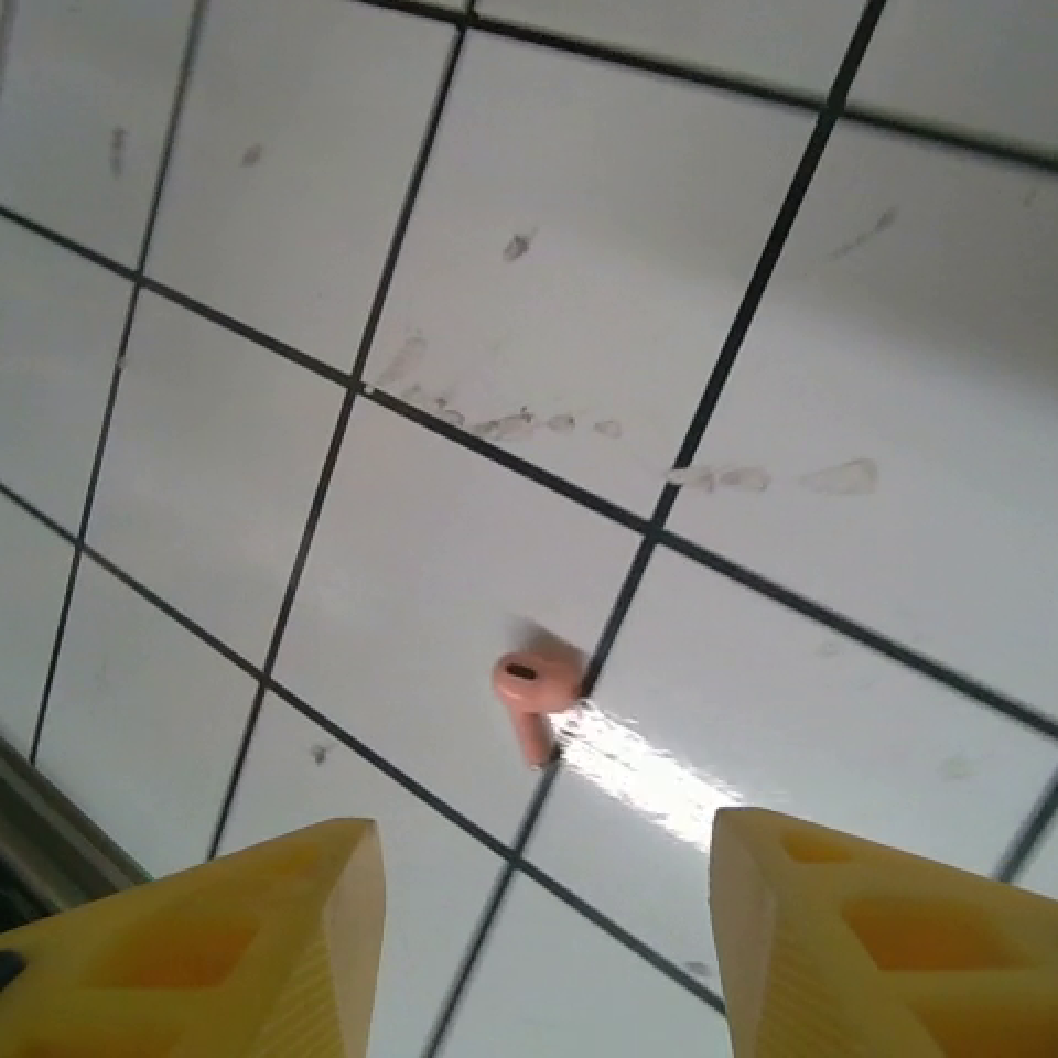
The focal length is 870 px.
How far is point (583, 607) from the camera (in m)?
0.223
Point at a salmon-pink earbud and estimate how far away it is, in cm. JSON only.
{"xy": [536, 684], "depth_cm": 21.9}
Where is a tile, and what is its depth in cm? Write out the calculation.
Location: (576, 265)
Endpoints: (494, 439), (643, 76)
Size in the image = sqrt((643 - 494)^2 + (439 - 76)^2) = 392 px
Actual size: about 9.4 cm
Distance from the camera = focal length * actual size / size in the image = 870 * 9.4 / 392 = 20.9 cm
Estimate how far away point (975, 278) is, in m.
0.174
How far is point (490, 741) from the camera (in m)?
0.240
